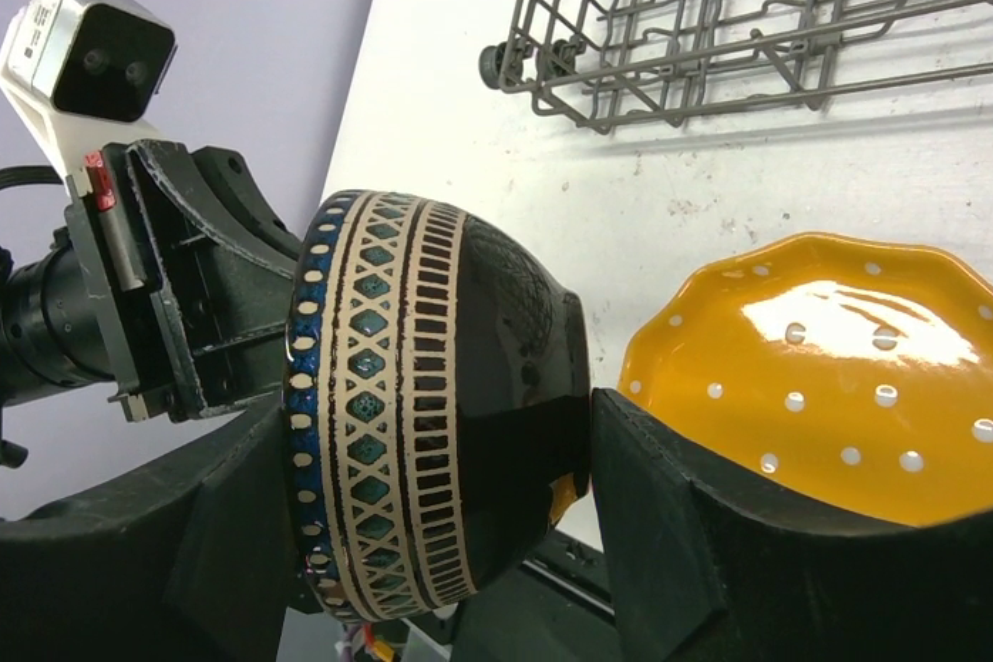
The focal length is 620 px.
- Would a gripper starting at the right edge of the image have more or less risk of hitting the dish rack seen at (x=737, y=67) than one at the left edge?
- more
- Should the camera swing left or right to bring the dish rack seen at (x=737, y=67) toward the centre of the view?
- right
